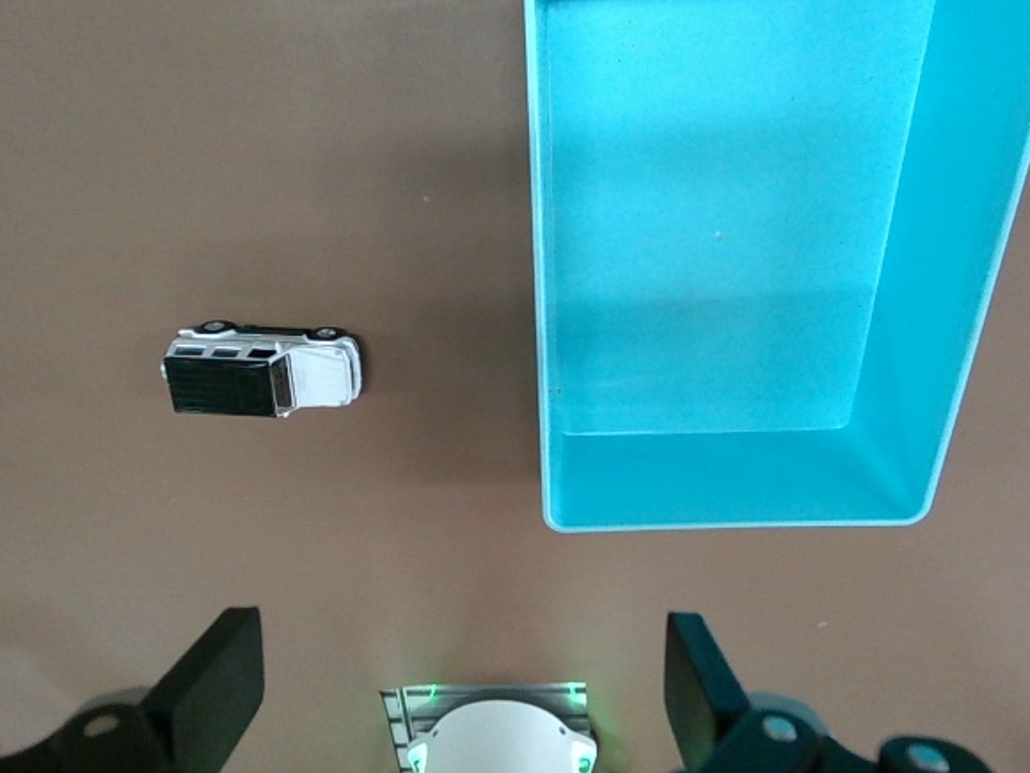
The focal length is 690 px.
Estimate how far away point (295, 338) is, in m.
0.475
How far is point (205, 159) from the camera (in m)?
0.434
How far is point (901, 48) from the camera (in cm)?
39.5
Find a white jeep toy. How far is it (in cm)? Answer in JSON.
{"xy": [265, 372], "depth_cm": 44.6}
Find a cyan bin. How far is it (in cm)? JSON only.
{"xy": [734, 507], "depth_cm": 43.9}
